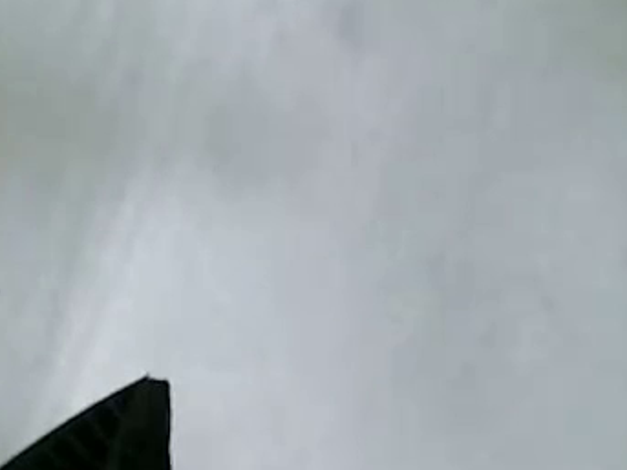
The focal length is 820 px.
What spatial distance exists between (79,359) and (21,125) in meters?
0.06

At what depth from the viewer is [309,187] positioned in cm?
20.2

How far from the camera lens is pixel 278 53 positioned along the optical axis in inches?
7.91

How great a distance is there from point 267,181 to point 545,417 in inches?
3.50

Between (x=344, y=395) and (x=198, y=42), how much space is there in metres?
0.09

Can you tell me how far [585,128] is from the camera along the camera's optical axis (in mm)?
207

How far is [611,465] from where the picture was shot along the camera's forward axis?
8.24 inches

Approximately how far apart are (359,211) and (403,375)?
42mm

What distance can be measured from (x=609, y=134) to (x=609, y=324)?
0.04 m

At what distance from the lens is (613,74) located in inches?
8.18

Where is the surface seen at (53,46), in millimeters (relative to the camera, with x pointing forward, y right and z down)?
(196, -62, -45)

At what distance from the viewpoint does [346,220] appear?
7.98 inches

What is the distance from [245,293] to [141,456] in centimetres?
8.7

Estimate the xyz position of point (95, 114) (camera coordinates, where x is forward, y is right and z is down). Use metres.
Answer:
(0.197, -0.052, -0.029)

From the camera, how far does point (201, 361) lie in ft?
0.66

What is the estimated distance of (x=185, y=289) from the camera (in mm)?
199

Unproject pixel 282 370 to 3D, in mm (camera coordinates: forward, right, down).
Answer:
(202, -8, 33)

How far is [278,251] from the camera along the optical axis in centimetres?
20.1
